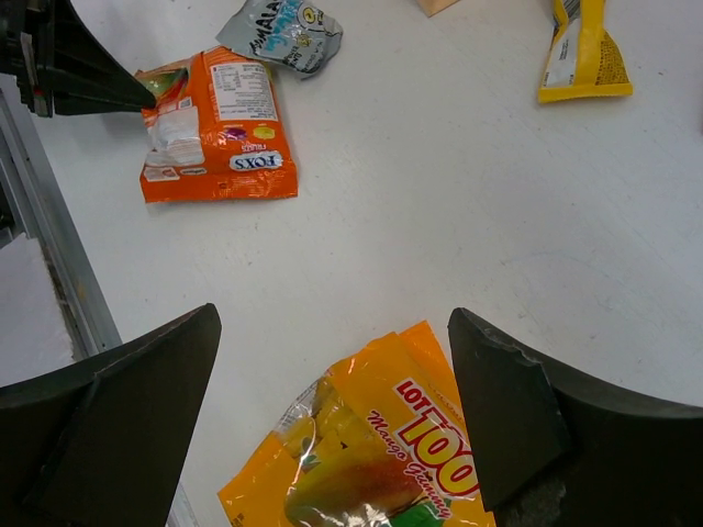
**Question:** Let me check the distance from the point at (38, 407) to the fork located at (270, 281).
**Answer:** I don't see any fork in this image.

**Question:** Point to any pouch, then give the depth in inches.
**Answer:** (216, 123), 14 inches

